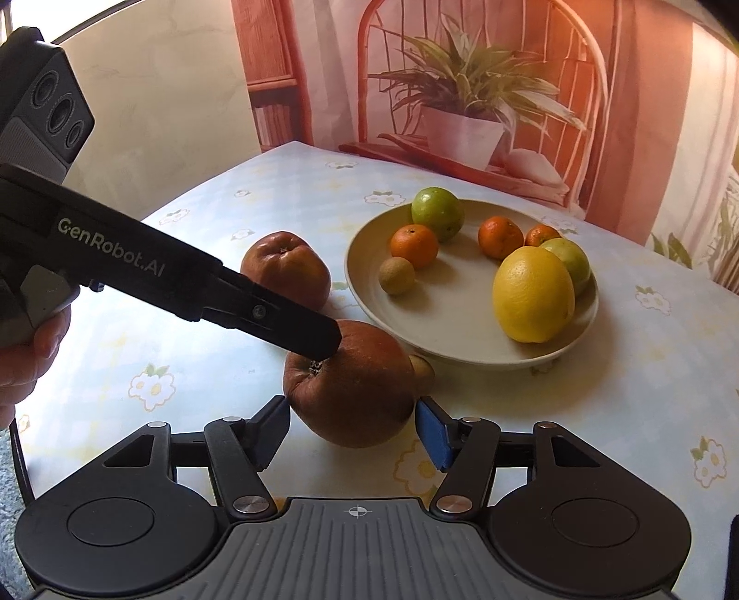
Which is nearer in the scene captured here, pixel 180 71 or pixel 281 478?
pixel 281 478

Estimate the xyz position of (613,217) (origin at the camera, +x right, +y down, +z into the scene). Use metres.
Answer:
(0.383, -0.156, 0.386)

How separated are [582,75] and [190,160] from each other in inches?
40.00

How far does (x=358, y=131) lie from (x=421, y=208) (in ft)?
1.349

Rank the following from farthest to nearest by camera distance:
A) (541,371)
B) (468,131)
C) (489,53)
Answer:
(468,131)
(489,53)
(541,371)

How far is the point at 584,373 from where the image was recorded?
0.195 metres

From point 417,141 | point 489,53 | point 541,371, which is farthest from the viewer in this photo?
point 417,141

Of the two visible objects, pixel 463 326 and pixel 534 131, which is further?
pixel 534 131

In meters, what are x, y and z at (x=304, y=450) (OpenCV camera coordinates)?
(-0.028, 0.071, 0.183)

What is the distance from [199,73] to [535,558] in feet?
3.591

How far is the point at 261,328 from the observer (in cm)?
12.0

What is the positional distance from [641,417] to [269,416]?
22.6 cm

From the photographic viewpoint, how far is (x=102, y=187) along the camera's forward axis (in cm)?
81.3

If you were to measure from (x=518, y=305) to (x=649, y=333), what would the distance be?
15.1 cm

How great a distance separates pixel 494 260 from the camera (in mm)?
273

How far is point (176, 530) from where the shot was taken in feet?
0.150

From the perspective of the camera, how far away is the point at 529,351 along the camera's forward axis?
0.662 ft

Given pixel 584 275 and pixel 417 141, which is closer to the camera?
pixel 584 275

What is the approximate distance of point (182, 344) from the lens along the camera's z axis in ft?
0.808

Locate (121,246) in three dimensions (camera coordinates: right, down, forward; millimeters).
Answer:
(-60, -20, 73)

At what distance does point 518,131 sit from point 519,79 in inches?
3.17

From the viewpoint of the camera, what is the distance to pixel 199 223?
0.383m

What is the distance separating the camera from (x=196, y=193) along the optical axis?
0.457 m
